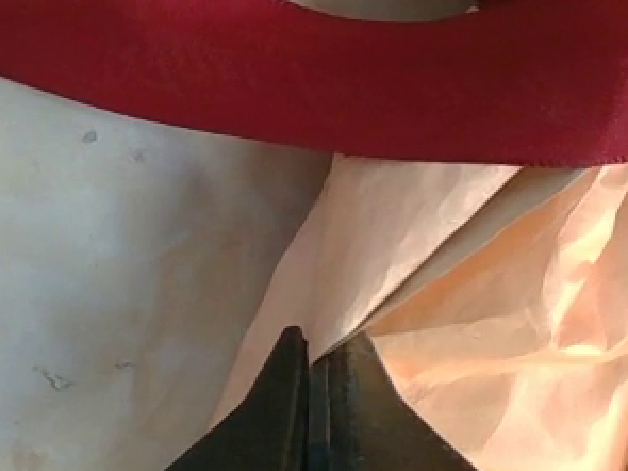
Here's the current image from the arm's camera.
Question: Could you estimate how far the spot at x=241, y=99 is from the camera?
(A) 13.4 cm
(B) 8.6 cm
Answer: A

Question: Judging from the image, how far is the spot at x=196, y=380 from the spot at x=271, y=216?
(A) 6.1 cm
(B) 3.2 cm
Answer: B

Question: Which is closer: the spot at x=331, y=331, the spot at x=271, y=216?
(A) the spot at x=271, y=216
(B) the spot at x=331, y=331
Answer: B

